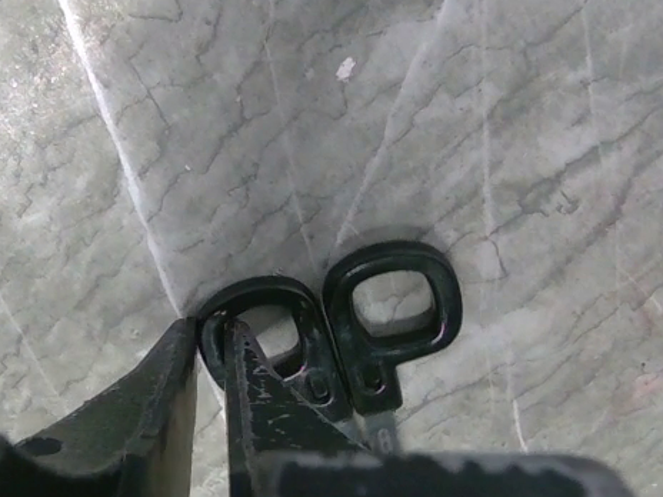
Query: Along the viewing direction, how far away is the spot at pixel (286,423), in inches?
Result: 3.3
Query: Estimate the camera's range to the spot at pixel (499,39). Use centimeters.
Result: 12.7
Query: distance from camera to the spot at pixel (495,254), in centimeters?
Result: 15.1
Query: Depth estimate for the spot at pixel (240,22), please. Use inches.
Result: 4.6
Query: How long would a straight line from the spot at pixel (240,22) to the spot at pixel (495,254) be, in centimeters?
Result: 7.8
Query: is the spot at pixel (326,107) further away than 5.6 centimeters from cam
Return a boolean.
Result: True
